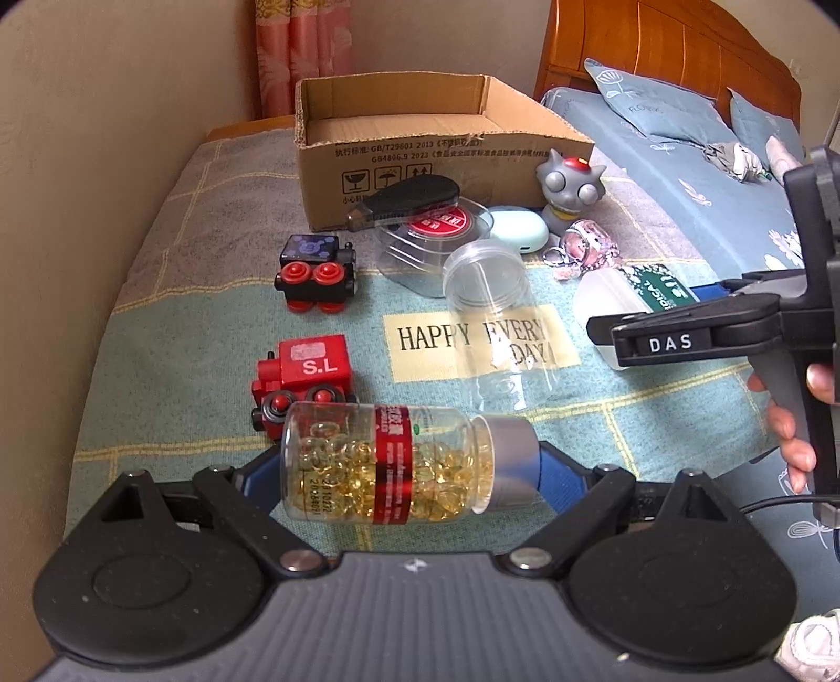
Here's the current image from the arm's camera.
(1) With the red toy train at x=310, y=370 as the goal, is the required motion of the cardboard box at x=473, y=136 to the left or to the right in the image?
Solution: left
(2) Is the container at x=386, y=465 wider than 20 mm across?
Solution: yes
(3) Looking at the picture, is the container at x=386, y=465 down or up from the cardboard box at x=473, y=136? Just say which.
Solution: down
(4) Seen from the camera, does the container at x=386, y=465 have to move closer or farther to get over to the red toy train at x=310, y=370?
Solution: farther
